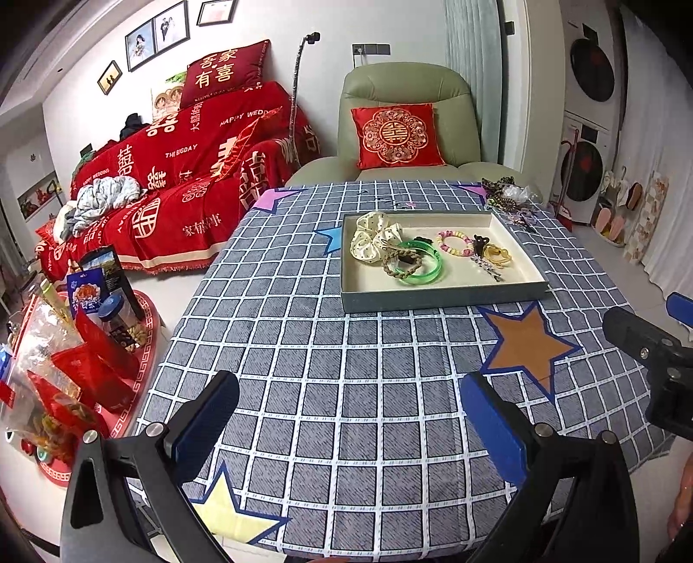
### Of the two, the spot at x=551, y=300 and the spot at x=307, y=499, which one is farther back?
The spot at x=551, y=300.

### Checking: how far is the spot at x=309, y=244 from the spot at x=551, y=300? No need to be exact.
408mm.

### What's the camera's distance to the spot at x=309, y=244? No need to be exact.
458mm.

